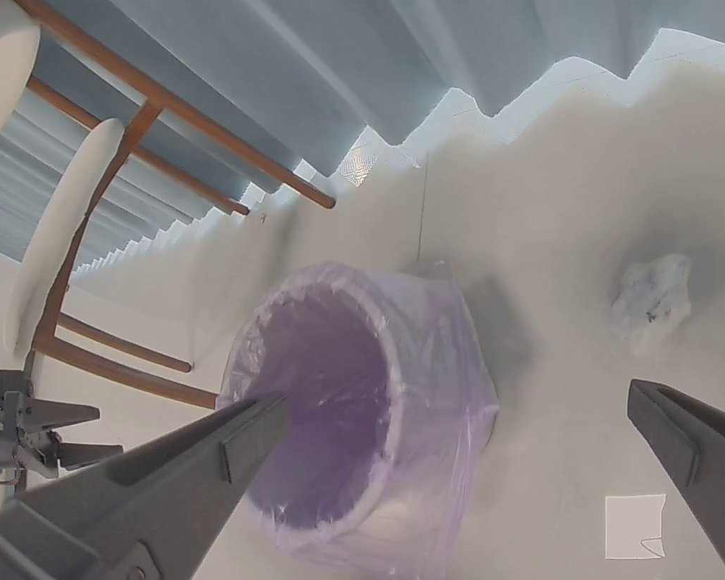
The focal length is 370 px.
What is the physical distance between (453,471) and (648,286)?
0.855 ft

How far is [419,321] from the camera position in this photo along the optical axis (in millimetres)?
293

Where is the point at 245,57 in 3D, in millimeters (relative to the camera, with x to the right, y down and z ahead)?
(-212, -367, 532)

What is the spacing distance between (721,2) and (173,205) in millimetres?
1329

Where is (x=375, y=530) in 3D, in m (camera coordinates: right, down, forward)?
(0.001, 0.186, 0.268)

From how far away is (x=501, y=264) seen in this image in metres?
0.480

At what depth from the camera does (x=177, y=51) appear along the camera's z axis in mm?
481

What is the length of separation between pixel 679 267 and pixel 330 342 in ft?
1.185

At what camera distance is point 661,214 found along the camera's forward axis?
1.135ft

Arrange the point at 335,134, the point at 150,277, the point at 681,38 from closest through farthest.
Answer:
the point at 681,38
the point at 335,134
the point at 150,277

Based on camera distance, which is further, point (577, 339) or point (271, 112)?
point (271, 112)

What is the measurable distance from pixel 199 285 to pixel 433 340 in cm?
89.9

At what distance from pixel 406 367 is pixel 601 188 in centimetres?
37.3

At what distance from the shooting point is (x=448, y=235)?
55.3 centimetres

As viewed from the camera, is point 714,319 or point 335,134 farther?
point 335,134

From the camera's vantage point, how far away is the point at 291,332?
39.3 centimetres

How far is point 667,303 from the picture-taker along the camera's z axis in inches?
10.44

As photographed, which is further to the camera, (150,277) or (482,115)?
(150,277)

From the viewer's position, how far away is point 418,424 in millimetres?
251

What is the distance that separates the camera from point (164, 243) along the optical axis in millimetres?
1333

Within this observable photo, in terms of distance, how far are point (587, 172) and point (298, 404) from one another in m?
0.479

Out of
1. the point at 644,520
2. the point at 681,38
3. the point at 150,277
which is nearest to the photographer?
the point at 644,520

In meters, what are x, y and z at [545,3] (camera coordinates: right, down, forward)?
(0.243, -0.404, 0.372)
